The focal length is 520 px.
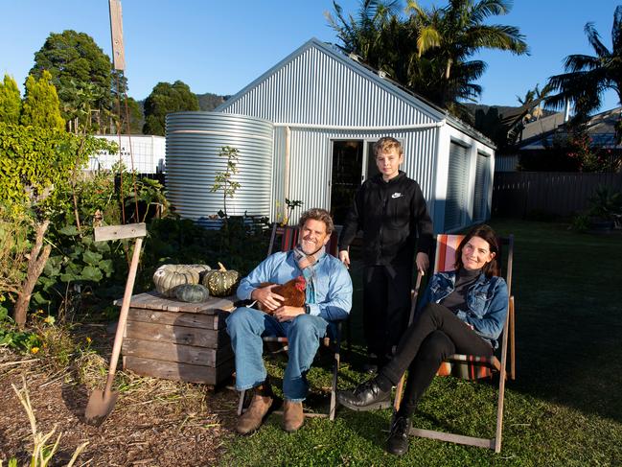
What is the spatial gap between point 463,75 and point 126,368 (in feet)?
91.5

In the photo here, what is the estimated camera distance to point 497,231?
15352 mm

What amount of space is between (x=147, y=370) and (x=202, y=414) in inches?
24.7

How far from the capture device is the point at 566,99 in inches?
1088

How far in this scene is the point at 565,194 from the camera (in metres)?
20.0

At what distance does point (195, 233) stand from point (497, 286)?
4.50m

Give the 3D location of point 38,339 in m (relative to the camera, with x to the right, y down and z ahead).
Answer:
(-2.09, 0.81, 4.00)

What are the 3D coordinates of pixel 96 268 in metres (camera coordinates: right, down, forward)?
(-2.07, 0.34, 5.03)

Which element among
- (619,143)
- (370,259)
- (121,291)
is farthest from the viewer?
(619,143)

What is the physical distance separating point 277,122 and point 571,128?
2098 cm

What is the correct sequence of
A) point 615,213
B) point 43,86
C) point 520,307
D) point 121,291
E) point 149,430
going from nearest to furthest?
point 149,430
point 121,291
point 520,307
point 43,86
point 615,213

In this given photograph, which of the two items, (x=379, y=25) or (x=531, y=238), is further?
(x=379, y=25)

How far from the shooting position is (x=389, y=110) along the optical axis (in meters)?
11.3

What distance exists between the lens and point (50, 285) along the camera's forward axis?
191 inches

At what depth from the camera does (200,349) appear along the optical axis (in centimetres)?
351

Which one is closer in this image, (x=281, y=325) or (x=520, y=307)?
(x=281, y=325)

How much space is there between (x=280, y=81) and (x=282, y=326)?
9.82 metres

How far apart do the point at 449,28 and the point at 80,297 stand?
25.6 meters

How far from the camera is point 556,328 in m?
5.23

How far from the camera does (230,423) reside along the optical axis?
10.4 ft

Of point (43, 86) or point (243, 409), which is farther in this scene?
point (43, 86)

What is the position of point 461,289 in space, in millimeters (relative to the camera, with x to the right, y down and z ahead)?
(1001, 370, 3473)

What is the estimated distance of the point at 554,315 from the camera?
569 cm
